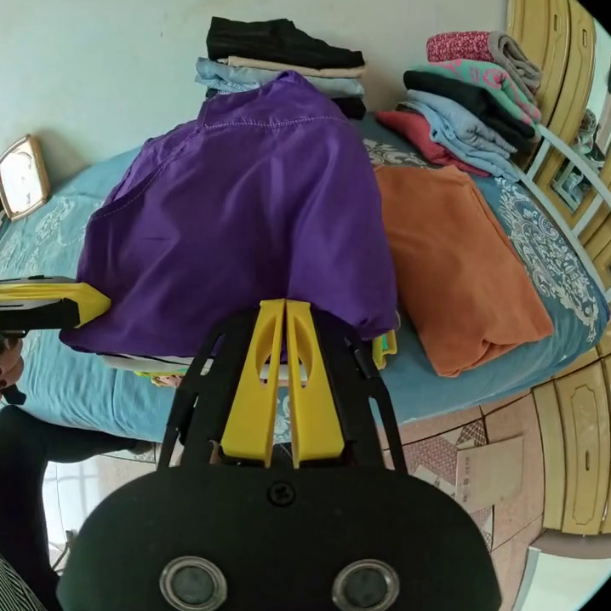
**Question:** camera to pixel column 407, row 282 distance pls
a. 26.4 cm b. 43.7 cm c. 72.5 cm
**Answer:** b.

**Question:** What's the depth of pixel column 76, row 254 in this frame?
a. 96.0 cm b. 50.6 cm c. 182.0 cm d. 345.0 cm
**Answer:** b.

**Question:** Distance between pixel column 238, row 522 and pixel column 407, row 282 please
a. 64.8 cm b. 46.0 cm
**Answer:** b.

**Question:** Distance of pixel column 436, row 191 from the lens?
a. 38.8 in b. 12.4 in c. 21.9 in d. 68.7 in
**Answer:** c.

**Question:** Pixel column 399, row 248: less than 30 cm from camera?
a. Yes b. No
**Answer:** b.

